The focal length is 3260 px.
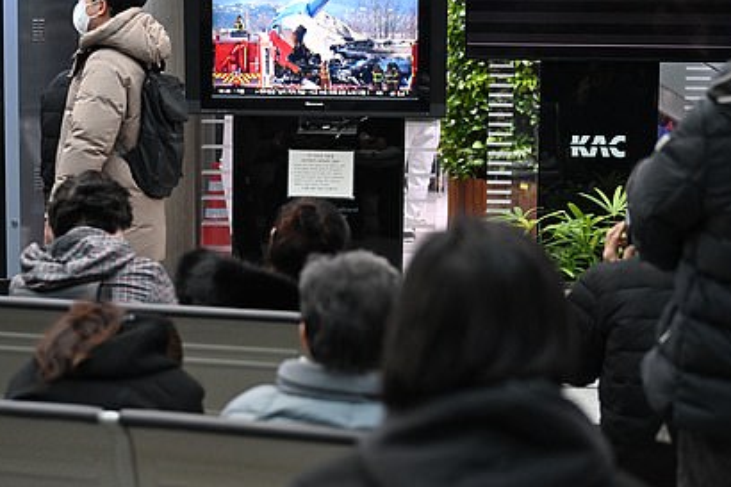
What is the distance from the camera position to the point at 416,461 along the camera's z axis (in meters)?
3.38

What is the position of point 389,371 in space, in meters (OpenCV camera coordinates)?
(0.03, 0.14, 3.62)

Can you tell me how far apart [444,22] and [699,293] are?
26.1 ft

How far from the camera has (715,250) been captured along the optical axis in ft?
20.8

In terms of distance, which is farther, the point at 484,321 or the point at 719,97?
the point at 719,97

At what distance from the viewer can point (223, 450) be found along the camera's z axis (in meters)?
6.31

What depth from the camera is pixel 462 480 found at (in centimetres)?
333

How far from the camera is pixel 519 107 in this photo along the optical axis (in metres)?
15.1

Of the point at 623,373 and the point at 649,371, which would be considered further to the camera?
the point at 623,373

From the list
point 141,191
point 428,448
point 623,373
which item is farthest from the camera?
point 141,191

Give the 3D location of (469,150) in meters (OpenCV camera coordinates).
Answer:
(0.64, -0.57, 20.02)

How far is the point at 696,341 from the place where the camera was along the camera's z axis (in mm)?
6390

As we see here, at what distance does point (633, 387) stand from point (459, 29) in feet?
39.3

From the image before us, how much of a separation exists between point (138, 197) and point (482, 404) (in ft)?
33.5

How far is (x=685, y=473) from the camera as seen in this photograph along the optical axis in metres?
6.65

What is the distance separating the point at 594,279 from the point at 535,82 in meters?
6.51

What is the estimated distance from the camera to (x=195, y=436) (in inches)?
248

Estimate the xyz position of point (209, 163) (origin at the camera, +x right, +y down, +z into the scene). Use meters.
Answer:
(-0.91, -0.47, 19.04)

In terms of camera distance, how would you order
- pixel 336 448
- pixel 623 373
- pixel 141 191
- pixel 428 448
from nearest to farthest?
pixel 428 448 < pixel 336 448 < pixel 623 373 < pixel 141 191

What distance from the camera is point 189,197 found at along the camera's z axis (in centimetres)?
1904

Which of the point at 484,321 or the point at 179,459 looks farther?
the point at 179,459

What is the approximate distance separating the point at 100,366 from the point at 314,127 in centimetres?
784

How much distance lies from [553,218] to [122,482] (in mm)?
8123
